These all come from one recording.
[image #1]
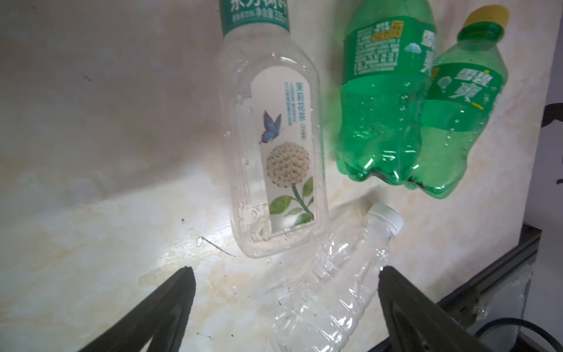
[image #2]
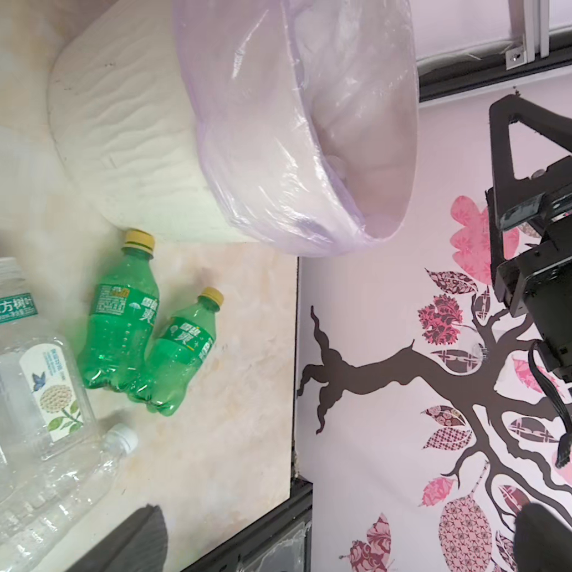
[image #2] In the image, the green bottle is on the left.
